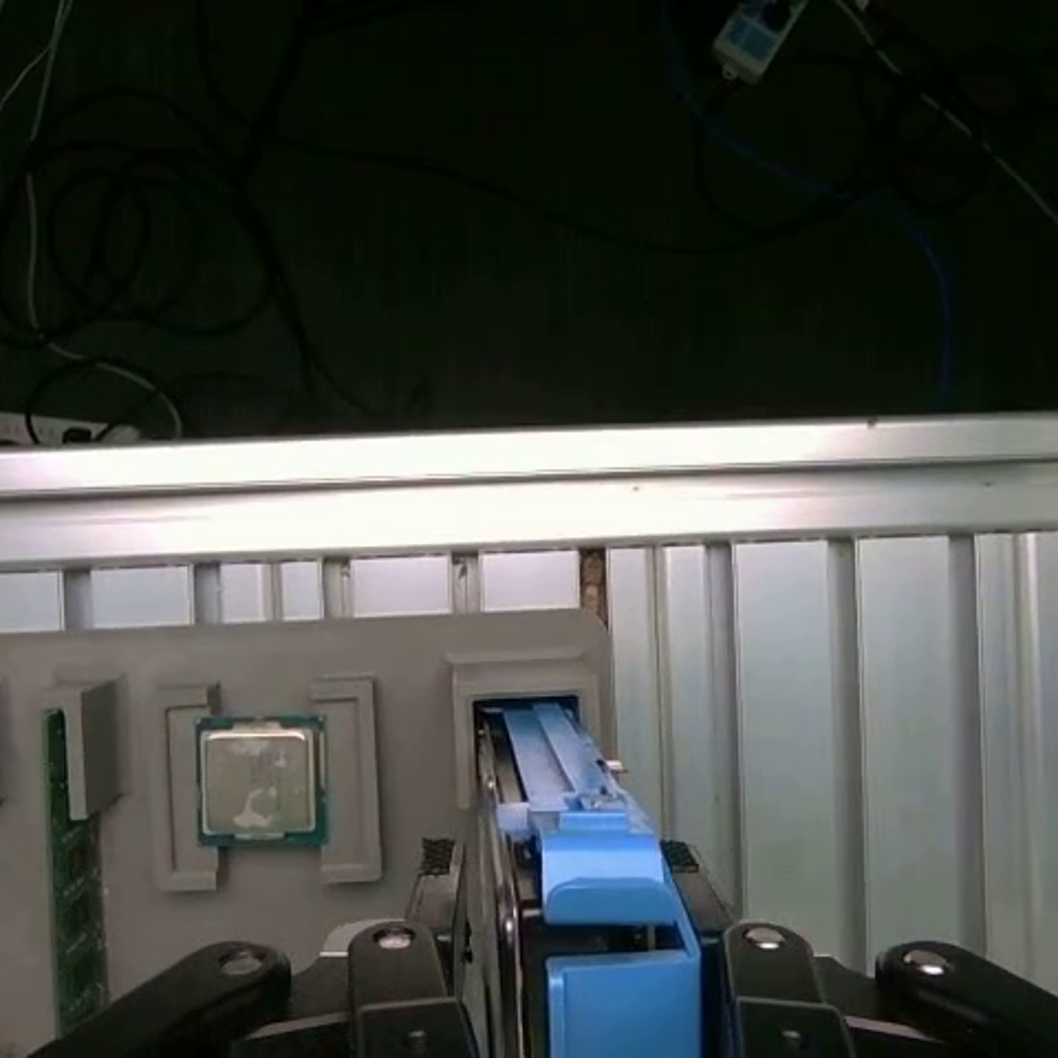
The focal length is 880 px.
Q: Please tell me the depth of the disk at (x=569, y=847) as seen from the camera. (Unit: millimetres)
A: 121 millimetres.
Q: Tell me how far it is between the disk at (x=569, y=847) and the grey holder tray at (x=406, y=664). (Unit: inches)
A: 5.8 inches.
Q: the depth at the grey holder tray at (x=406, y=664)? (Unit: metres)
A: 0.262 metres.
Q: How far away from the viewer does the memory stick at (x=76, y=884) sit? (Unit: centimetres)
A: 24.1 centimetres.
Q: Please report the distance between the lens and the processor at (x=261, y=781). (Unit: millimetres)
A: 248 millimetres.
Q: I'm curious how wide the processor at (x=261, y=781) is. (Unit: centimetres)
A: 3.6 centimetres.
